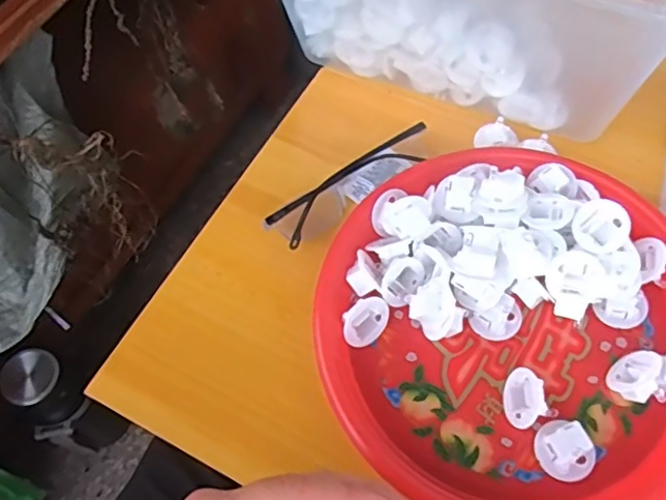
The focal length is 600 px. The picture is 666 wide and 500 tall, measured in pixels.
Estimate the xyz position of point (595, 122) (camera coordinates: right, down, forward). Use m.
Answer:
(0.190, -0.092, 0.425)

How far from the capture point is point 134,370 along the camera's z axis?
38.2 centimetres

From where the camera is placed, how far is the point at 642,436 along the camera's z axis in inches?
13.56

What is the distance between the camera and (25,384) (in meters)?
0.667

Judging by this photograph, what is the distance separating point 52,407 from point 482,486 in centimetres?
53.6

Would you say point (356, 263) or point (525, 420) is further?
point (356, 263)

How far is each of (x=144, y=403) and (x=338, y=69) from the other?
11.42 inches

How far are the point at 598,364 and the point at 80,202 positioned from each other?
1.632 ft

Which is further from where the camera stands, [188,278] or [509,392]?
[188,278]

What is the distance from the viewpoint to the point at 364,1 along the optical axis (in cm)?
42.4

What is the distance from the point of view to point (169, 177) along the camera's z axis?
0.907 m

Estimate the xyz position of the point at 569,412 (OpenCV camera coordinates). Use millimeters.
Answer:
(140, 96, 354)

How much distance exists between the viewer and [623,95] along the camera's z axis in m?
0.388

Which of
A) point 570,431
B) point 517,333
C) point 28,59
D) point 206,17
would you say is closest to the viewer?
point 570,431

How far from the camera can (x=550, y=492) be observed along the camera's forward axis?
0.334m

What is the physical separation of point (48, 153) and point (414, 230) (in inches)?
13.06

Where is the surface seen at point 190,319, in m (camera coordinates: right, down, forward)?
(-0.089, 0.043, 0.388)

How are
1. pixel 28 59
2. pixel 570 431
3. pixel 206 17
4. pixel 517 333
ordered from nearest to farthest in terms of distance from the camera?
pixel 570 431 → pixel 517 333 → pixel 28 59 → pixel 206 17

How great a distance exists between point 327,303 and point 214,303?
2.94 inches

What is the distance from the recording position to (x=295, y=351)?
386 mm

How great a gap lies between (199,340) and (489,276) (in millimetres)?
184

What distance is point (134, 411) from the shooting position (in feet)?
1.245

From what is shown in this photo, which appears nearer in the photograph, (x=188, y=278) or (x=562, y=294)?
(x=562, y=294)
